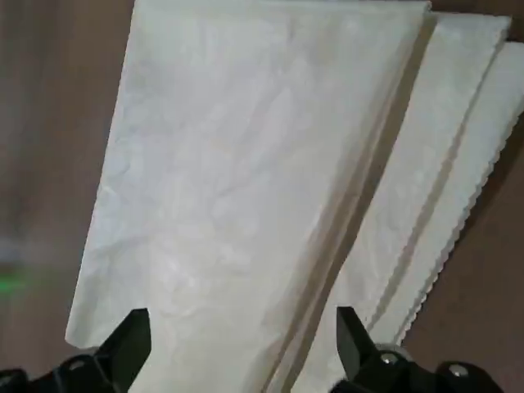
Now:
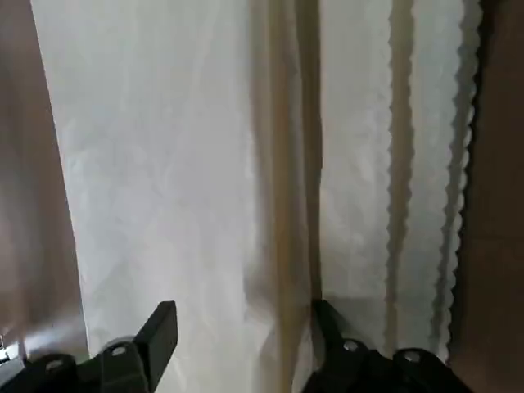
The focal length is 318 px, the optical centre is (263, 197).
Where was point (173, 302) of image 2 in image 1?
on the gripper
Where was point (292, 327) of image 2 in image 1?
[289, 336]
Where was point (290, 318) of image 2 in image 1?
[290, 330]
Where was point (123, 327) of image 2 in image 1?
[123, 285]
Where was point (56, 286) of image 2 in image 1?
[41, 219]
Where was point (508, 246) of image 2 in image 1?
[432, 338]
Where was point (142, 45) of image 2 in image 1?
[237, 95]
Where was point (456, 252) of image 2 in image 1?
[407, 331]
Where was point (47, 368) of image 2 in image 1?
on the gripper
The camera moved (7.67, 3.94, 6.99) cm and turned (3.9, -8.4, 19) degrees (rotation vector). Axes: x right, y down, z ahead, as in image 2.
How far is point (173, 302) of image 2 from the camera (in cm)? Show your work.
Match in image 1: it moves with the camera, so can't triangulate
Depth by eye ≈ 14.5 cm
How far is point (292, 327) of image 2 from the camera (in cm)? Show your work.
Match in image 1: (289, 336)
Lens distortion: small
Without the rotation = (289, 336) rotated by (-3.9, 8.4, -19) degrees = (389, 342)
Disparity in x = 389 - 292 = 97 px
Pixels from centre = 389 - 263 = 126 px
Depth = (focal length × move right - pixels from centre × move ahead) / disparity = (318 × 7.67 - 126 × 6.99) / 97 = (2439.06 - 880.74) / 97 = 1558.32 / 97 = 16.1 cm
